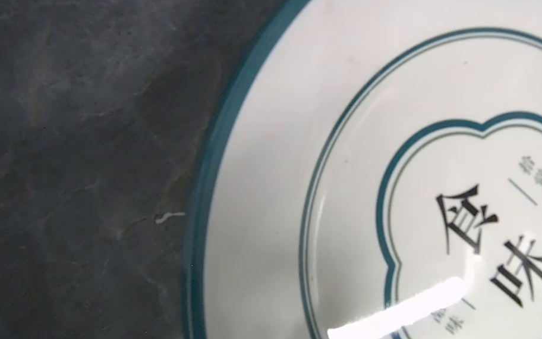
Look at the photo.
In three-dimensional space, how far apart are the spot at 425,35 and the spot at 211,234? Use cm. 8.1 cm
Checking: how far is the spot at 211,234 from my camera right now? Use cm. 10.2 cm
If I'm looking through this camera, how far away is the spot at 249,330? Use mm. 107 mm
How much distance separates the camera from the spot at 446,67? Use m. 0.118 m
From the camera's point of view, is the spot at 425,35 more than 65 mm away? yes
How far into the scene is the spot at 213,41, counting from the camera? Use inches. 5.1 in
